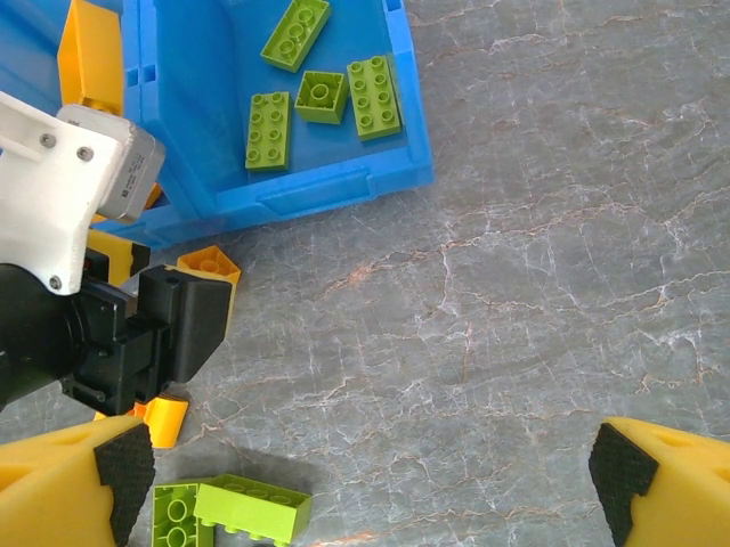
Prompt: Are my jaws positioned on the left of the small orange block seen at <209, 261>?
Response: no

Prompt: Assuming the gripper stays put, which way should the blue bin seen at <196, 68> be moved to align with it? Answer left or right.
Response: right

